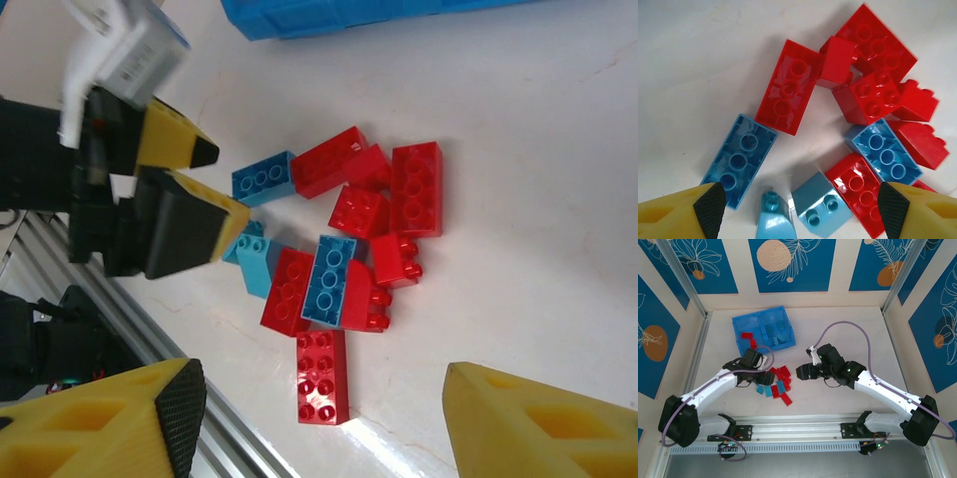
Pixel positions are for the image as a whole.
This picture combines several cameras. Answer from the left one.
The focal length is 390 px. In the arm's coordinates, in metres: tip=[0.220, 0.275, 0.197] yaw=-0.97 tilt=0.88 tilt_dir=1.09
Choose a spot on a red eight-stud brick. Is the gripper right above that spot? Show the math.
Red eight-stud brick: pixel (321, 376)
Where the gripper would land: (463, 363)
Error right in the picture ≈ -0.094 m
Error up in the picture ≈ -0.011 m
Picture right, in the arm's axes = (cos(yaw), sin(yaw)) = (cos(-0.97), sin(-0.97)) = (0.565, -0.825)
Picture up, in the arm's axes = (-sin(yaw), cos(yaw)) = (0.825, 0.565)
Move = error right × picture right + error up × picture up = -0.094 × (0.565, -0.825) + (-0.011) × (0.825, 0.565) = (-0.062, 0.071) m
Target = tip + move = (0.220, 0.275) + (-0.062, 0.071) = (0.158, 0.346) m
Length of the move = √((-0.062)² + 0.071²) = 0.094 m
Lined up (within 0.02 m)? 0.094 ≥ 0.02, so no
